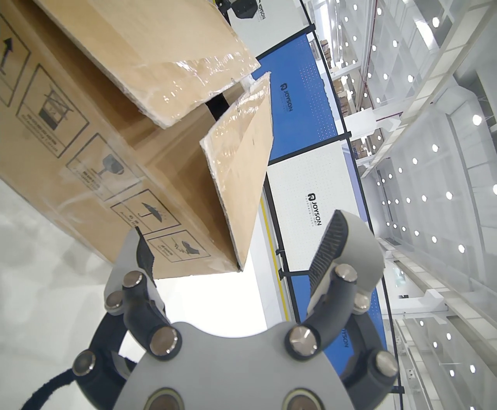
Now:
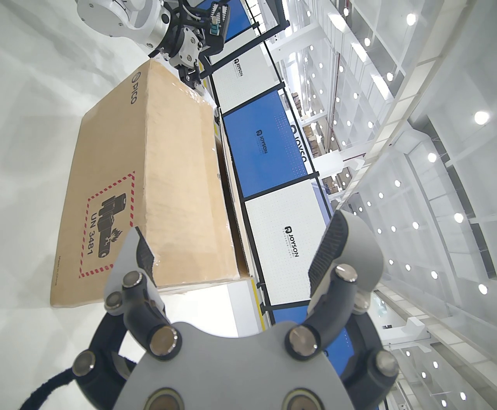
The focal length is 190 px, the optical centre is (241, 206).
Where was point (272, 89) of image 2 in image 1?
[301, 33]
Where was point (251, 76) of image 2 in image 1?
[275, 19]
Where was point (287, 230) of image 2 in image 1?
[310, 198]
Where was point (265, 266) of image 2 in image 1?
[284, 233]
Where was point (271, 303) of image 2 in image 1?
[290, 270]
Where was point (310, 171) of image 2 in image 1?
[339, 132]
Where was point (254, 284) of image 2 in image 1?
[273, 251]
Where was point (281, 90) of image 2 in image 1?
[311, 34]
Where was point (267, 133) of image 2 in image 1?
[293, 88]
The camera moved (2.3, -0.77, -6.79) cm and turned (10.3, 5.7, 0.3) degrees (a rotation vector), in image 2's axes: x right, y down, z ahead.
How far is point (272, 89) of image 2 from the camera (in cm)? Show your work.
Match in image 1: (301, 33)
Lens distortion: too large to triangulate
Estimated depth ~ 268.4 cm
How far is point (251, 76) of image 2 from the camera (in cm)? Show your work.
Match in image 1: (275, 19)
Lens distortion: too large to triangulate
Estimated depth ~ 275.0 cm
